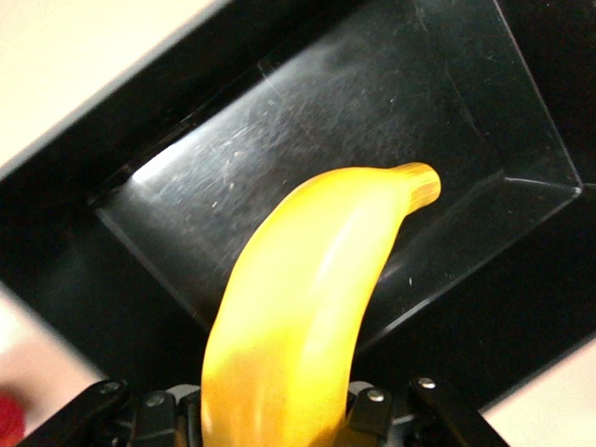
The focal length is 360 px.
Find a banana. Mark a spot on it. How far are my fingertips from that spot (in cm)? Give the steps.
Where the fingertips would meet: pixel (278, 363), depth: about 16.4 cm
Banana: pixel (282, 342), depth: about 9.6 cm
Forward = object depth - fingertip depth = 9.6 - 16.4 = -6.8 cm
Right of the fingertips: about 0.5 cm
Down from the fingertips: about -3.2 cm
Distance = sqrt(forward^2 + right^2 + down^2) = sqrt((-6.8)^2 + 0.5^2 + (-3.2)^2) = 7.5 cm
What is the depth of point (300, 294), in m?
0.100
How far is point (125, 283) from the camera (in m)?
0.224
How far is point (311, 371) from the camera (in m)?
0.095
